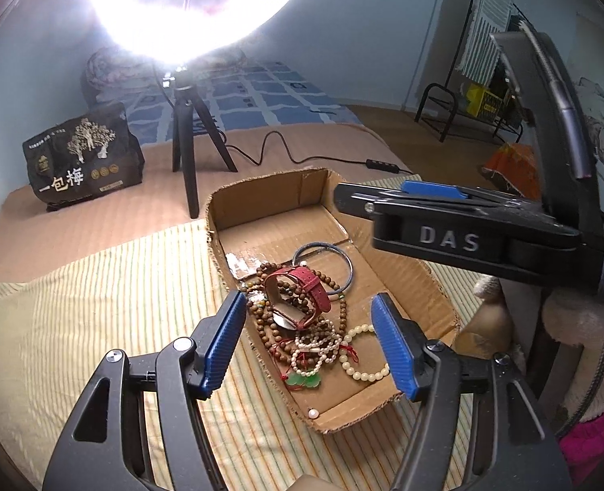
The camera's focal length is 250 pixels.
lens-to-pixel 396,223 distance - 9.3 centimetres
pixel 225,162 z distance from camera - 41.2 centimetres
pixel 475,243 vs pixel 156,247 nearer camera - pixel 475,243
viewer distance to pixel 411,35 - 123.3 centimetres
